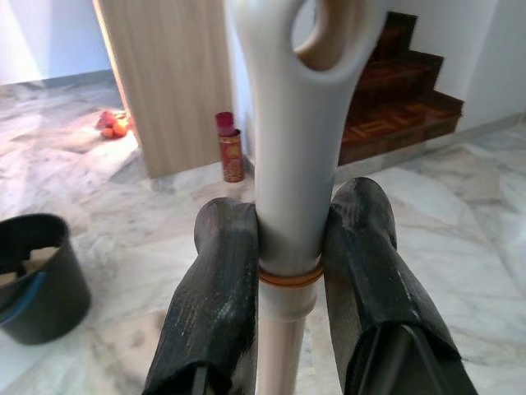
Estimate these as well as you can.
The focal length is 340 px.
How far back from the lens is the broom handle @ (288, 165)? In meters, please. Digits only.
0.076
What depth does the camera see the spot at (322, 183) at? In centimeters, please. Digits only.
8.2
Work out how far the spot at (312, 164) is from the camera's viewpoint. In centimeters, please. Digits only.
7.7
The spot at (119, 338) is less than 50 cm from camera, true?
No
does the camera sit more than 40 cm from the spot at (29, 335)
Yes
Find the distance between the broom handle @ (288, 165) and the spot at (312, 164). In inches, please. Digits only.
0.2
